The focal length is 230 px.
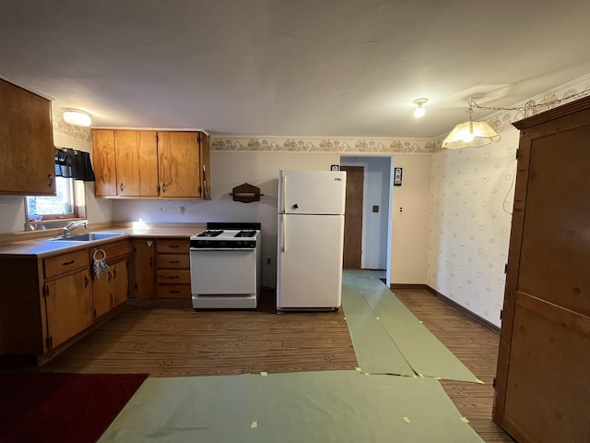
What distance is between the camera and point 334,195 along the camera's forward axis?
270 centimetres

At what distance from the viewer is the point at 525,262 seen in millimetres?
1266

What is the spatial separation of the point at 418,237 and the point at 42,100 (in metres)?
4.59

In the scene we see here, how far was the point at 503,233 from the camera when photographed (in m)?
2.33

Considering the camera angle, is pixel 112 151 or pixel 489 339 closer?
pixel 489 339

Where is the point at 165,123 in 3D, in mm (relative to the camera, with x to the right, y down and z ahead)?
(-1554, -1178, 2811)

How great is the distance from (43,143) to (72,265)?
3.71 ft

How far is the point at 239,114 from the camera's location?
2.52 m

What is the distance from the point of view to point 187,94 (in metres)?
2.02

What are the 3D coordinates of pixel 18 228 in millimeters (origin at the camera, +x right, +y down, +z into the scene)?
(-2625, 66, 2227)

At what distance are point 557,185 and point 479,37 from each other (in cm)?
88

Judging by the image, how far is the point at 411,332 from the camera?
241 centimetres

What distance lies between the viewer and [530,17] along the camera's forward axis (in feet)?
3.76

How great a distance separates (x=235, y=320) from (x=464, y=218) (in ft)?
9.71

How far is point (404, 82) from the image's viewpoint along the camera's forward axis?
1782 millimetres

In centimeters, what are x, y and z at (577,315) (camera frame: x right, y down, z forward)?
(125, 42, 104)

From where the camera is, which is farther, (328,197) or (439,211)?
(439,211)

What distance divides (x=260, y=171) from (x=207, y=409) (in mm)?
2760

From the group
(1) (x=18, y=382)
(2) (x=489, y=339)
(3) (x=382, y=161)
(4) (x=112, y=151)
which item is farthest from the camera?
(3) (x=382, y=161)

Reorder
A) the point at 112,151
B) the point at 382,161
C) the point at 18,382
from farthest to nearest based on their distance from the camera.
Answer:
the point at 382,161 > the point at 112,151 > the point at 18,382

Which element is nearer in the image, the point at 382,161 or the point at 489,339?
the point at 489,339

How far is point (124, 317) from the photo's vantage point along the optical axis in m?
2.67

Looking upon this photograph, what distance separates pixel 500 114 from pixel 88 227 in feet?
16.0
